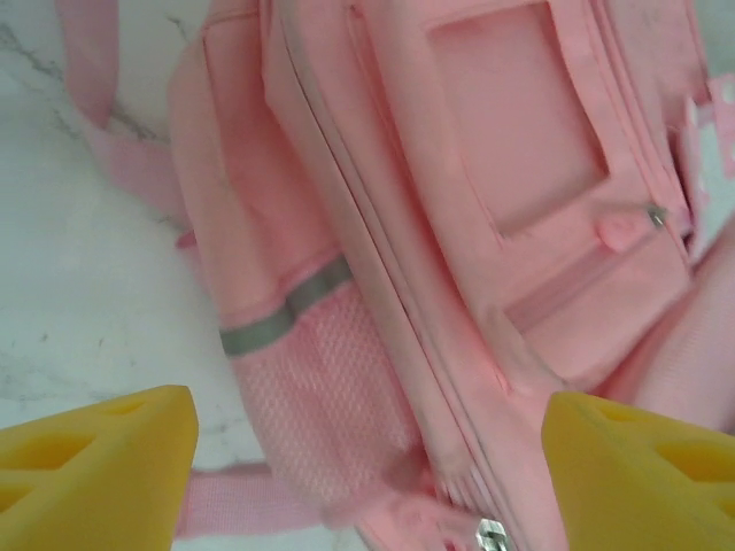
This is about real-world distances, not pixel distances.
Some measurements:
A straight line from the point at (107, 203) to the point at (523, 371) would be 0.17 m long.
The point at (458, 79) appears at a camera distance of 0.15 m.
In the comparison between the point at (394, 219) and the point at (637, 521), the closer to the camera is the point at (637, 521).
In camera coordinates, the point at (463, 98) has a depth of 0.15 m.
For the point at (509, 310) versus the point at (107, 203), closer to the camera is the point at (509, 310).
The point at (523, 371) sits 0.14 m from the camera.
The vector from the point at (637, 521) to the point at (509, 310) has a length of 0.08 m.
